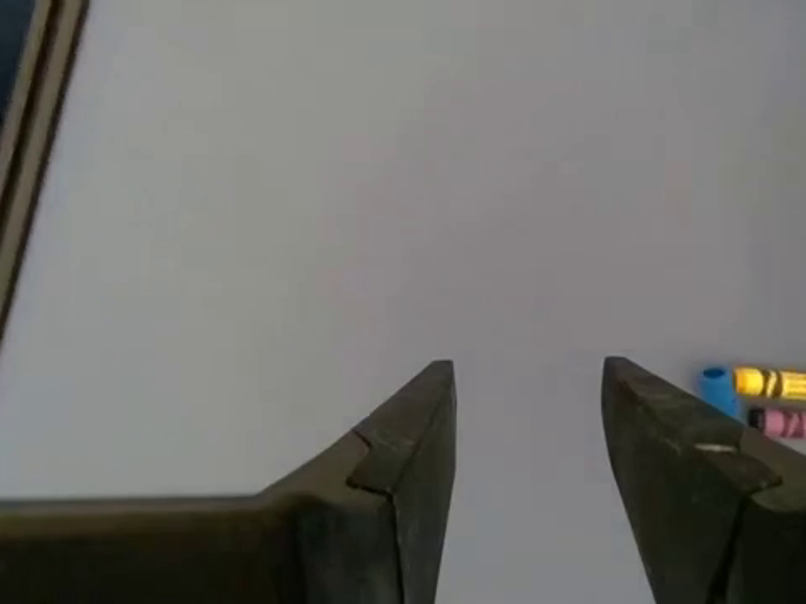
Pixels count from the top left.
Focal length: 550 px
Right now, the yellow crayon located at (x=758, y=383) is 0.104 metres from the gripper tips.
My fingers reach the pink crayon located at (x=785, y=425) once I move 0.089 metres right, 0.044 metres down and 0.055 metres forward.
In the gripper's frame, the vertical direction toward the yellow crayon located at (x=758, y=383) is down.
